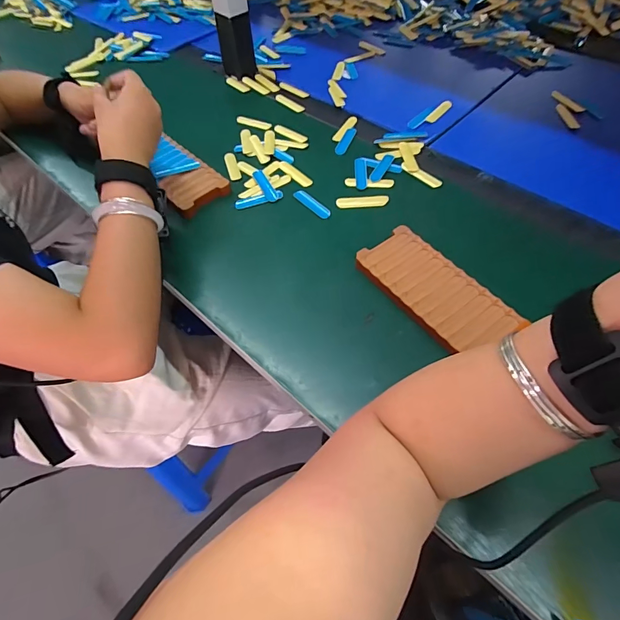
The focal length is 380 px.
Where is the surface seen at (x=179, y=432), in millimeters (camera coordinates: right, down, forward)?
(-201, 188, 584)

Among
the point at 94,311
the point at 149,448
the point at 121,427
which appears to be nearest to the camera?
the point at 94,311

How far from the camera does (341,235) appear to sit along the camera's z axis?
46.1 centimetres

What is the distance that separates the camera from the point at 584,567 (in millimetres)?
301

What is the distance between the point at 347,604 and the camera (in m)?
0.16

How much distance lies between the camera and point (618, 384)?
162 mm

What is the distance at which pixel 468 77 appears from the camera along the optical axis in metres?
0.62

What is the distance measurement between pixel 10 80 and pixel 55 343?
51.3 cm

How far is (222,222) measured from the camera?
485mm

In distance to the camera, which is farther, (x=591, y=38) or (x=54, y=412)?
(x=591, y=38)

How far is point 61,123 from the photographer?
52.3 cm

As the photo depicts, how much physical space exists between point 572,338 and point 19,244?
60.5 cm

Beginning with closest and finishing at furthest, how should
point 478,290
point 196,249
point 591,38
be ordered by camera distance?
point 478,290
point 196,249
point 591,38

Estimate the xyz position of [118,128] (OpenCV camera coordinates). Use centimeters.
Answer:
(-19.9, -18.9, 40.0)

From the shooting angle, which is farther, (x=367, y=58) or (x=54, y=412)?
(x=367, y=58)

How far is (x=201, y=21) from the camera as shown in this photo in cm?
79.1

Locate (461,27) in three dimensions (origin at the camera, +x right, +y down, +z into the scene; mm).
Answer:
(276, -514, 708)

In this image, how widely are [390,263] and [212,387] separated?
35.1 cm

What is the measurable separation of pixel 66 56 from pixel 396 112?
2.276ft

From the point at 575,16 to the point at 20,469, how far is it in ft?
4.30

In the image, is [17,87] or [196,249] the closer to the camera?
[196,249]

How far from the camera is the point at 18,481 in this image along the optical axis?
2.324 ft

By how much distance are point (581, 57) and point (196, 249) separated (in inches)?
27.63
